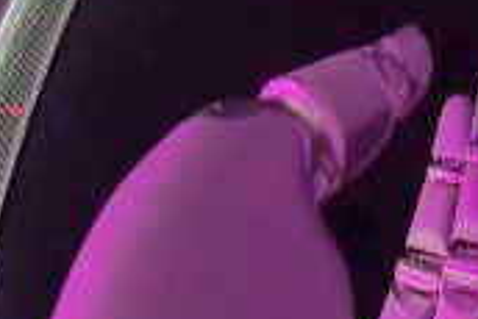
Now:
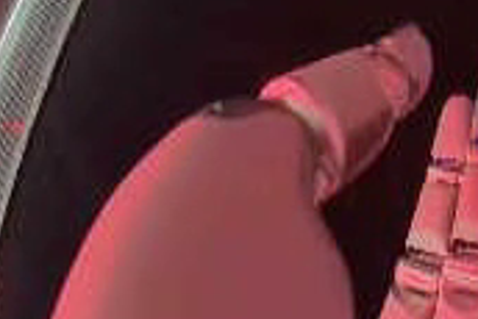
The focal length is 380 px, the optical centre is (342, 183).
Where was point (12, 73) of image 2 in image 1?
[12, 59]
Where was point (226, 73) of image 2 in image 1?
[227, 62]
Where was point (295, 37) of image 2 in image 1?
[297, 28]
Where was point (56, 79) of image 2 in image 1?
[57, 65]
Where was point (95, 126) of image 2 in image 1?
[96, 112]
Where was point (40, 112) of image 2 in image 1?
[40, 98]
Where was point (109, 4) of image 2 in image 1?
out of view
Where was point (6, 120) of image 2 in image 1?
[6, 106]
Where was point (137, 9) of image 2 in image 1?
out of view
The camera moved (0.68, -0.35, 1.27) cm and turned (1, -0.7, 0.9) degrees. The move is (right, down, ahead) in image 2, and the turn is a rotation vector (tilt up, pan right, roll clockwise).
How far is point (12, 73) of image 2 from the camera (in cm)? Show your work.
Match in image 1: (12, 59)
Lens distortion: too large to triangulate
Depth ≈ 93.6 cm
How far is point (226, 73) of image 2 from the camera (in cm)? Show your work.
Match in image 1: (227, 62)
Lens distortion: too large to triangulate
Depth ≈ 82.3 cm
